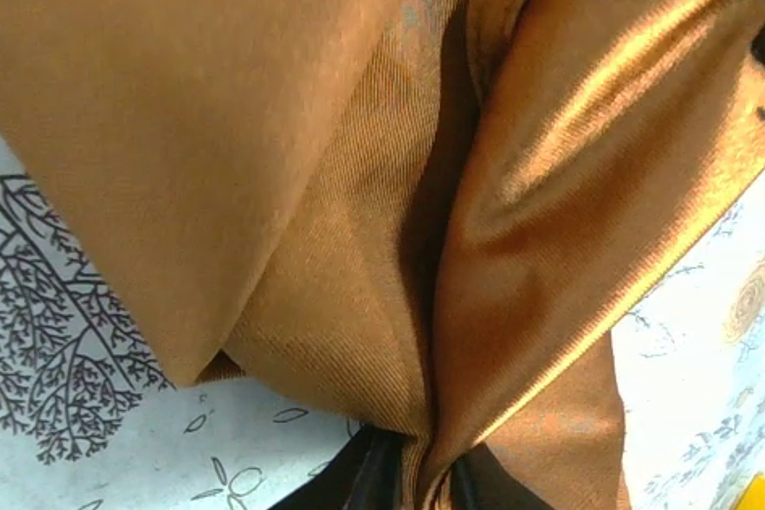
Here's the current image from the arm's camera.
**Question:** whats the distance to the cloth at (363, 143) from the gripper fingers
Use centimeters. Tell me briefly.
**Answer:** Around 6.5cm, I'd say.

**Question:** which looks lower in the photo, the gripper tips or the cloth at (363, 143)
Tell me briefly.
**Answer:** In the photo, the gripper tips appear lower than the cloth at (363, 143).

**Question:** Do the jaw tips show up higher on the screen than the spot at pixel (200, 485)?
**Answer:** Yes.

